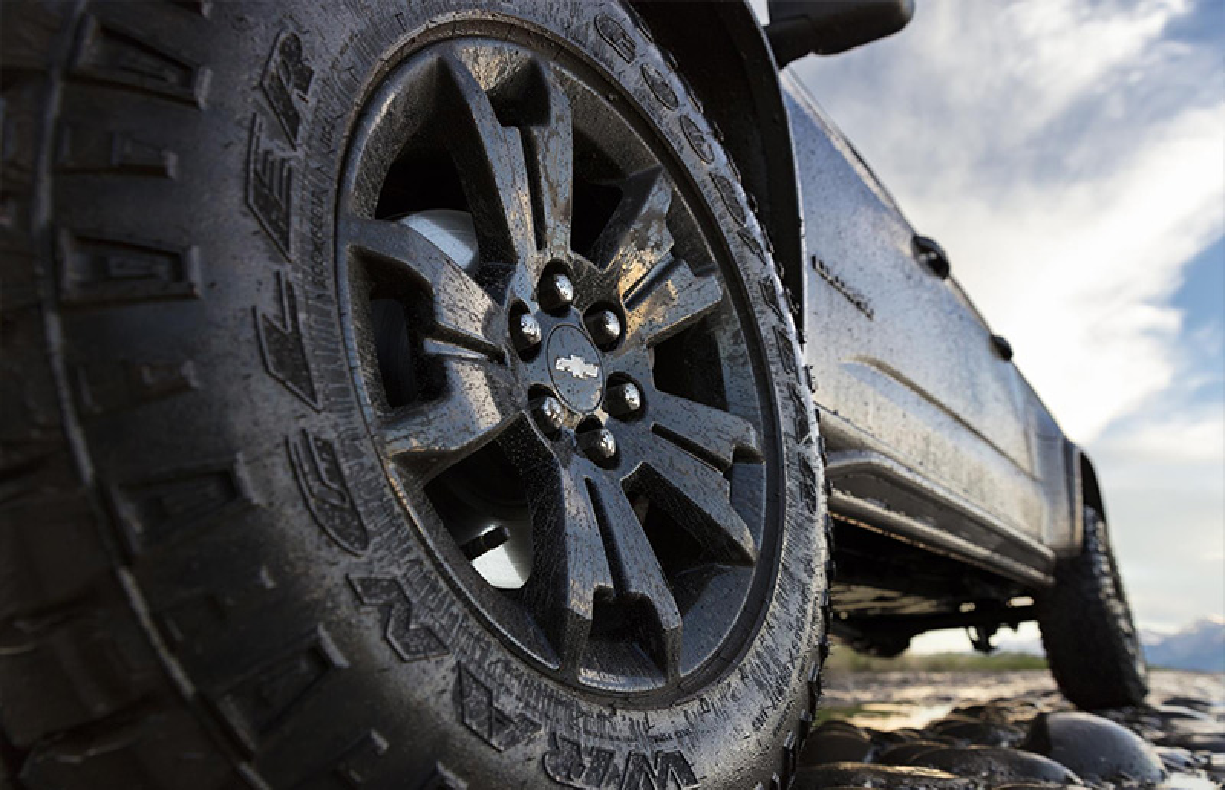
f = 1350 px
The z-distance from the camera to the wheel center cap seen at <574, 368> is 98.7 centimetres.
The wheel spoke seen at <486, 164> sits 95.1 centimetres from the camera.
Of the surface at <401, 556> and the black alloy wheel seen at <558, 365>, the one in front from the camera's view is the surface at <401, 556>.
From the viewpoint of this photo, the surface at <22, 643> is 68.3 centimetres away.
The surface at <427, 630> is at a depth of 77.1 centimetres.
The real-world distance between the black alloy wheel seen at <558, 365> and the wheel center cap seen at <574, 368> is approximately 1.9 centimetres.
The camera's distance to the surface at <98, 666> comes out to 68.3 centimetres.
